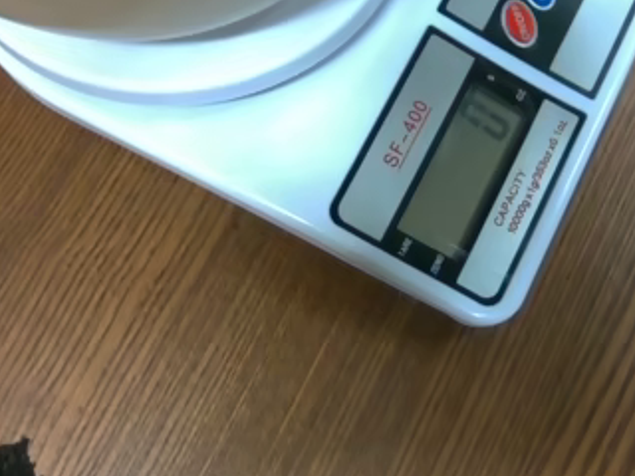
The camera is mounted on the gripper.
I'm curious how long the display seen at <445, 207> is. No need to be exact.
50 millimetres
